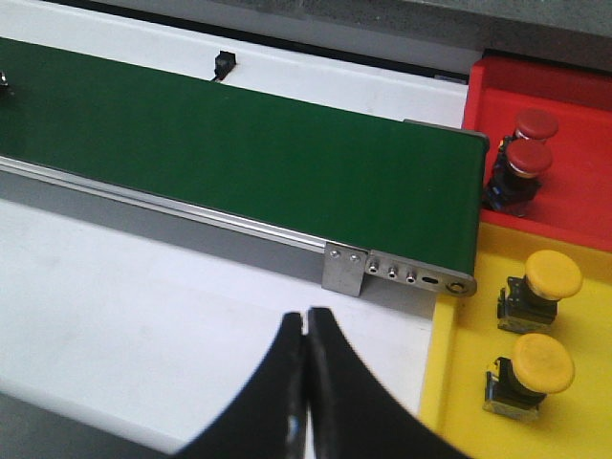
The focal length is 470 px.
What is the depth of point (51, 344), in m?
0.38
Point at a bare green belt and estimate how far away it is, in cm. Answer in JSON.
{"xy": [316, 177], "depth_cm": 39.4}
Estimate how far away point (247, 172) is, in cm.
39.6
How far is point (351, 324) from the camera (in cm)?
39.0
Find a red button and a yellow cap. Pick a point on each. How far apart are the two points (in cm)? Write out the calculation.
Red button: at (536, 124), depth ≈ 42.2 cm
Yellow cap: at (542, 365), depth ≈ 29.1 cm
Gap in the image plane ≈ 18.4 cm
Depth gap = 42.2 - 29.1 = 13.1 cm
Distance = √(gap in the image plane² + depth gap²) = √(18.4² + 13.1²) = 22.6 cm
